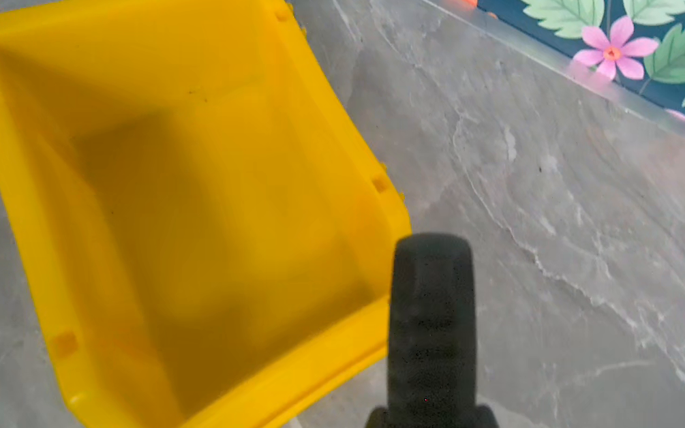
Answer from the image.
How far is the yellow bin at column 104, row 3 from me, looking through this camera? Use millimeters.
208 mm.

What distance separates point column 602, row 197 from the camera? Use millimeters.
288 mm.

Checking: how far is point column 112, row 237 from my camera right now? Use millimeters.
249 mm.

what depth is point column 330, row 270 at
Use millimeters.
254 mm.

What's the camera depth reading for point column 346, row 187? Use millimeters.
219 mm.

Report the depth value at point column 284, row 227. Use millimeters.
260 mm.

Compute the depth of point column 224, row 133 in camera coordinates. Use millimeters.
273 mm.

